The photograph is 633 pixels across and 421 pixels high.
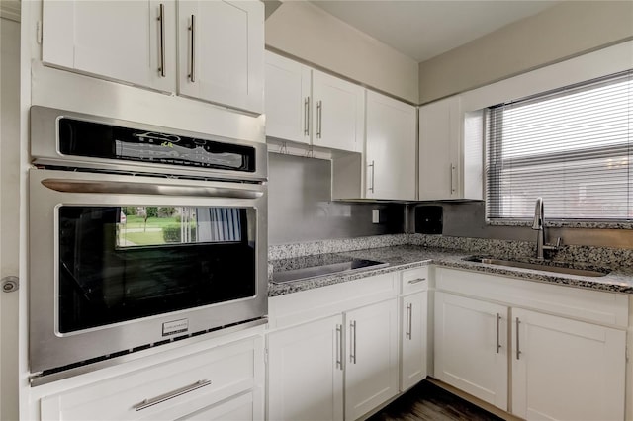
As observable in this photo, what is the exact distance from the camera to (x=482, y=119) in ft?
8.13

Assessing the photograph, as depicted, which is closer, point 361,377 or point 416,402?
point 361,377

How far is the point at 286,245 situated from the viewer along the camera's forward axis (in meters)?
2.10

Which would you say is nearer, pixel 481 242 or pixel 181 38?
pixel 181 38

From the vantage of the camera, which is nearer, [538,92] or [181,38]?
[181,38]

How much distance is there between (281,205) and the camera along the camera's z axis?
6.86ft

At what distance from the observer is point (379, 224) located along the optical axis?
2748 mm

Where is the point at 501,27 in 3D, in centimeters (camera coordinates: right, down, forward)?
(135, -133, 223)

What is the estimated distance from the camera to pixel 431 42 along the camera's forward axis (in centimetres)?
243

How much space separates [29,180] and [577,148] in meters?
2.77

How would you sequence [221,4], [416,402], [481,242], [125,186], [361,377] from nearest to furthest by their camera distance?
[125,186] → [221,4] → [361,377] → [416,402] → [481,242]

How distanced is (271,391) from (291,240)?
0.98m

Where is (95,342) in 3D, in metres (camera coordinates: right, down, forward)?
(-0.64, 0.38, 0.89)

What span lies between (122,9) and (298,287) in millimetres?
1199

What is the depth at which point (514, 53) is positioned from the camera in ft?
7.18

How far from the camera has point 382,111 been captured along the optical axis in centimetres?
232

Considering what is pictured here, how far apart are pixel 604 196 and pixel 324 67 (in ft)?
6.35

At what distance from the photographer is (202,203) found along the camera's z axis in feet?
3.55

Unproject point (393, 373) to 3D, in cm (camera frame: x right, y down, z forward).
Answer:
(47, 100, 189)

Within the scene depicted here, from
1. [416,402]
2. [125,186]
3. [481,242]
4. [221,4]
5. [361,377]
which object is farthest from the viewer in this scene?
[481,242]

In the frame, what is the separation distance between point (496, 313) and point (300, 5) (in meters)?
2.22

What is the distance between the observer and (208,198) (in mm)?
1097

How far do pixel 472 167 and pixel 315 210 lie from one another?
1282 millimetres
